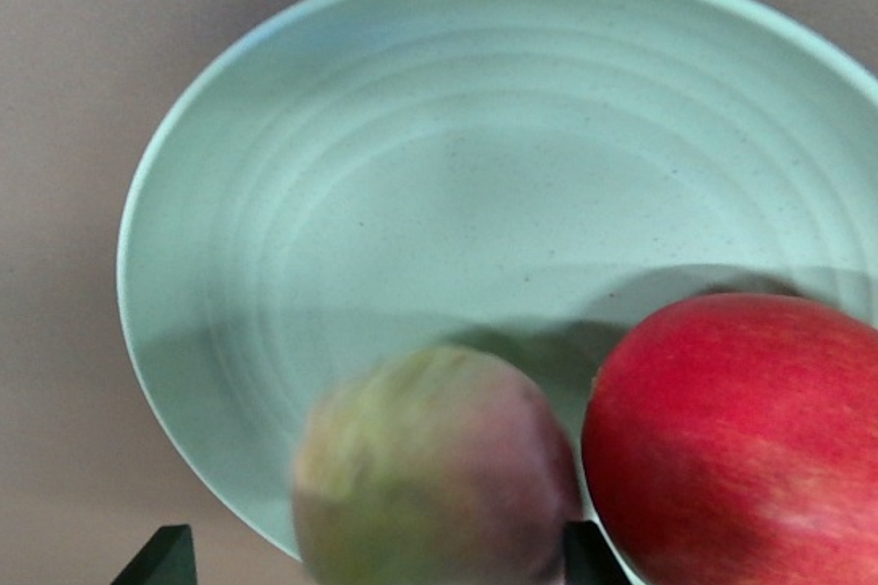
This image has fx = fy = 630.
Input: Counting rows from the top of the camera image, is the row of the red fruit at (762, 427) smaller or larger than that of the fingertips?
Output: Smaller.
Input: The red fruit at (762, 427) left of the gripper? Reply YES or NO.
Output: NO.
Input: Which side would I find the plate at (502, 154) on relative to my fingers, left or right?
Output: right
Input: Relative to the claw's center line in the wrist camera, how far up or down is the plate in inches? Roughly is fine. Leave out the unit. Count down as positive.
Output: -4
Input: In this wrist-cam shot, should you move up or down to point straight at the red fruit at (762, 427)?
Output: up
